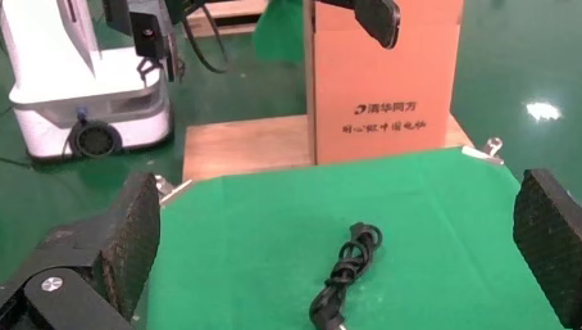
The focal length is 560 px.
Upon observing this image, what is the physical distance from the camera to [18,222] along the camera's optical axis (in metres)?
1.898

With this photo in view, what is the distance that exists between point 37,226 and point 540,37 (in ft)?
7.779

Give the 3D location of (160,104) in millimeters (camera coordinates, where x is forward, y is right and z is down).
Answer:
(2175, -502, -232)

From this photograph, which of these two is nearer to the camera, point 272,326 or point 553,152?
point 272,326

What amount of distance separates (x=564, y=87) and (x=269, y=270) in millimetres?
1983

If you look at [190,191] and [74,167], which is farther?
[74,167]

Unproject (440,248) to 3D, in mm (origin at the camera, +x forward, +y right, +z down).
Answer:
(784, 211, 118)

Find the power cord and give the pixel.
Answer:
[344, 280]

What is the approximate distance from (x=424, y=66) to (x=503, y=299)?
914 millimetres

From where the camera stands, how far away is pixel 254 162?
6.689ft

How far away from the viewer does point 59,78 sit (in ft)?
6.789

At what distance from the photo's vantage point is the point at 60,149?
214.6 centimetres

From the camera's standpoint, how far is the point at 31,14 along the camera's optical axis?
192.4 cm

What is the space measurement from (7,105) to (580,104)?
2.469m

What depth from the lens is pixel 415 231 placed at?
0.813m

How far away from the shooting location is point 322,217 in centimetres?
84.6

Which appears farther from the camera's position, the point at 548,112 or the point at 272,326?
the point at 548,112

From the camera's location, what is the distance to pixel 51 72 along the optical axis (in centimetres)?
205.3
